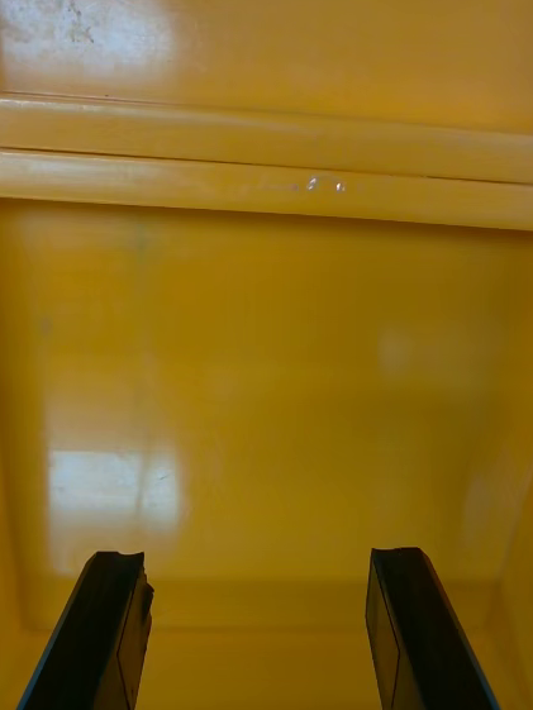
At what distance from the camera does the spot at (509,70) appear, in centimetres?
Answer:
20.8 centimetres.
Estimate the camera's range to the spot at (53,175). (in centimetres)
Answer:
15.6 centimetres.
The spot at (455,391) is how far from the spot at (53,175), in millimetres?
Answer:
216 millimetres.
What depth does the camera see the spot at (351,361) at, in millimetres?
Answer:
257 millimetres.
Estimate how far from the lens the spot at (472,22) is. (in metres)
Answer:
0.200 metres.
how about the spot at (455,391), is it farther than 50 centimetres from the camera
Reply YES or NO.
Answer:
NO.
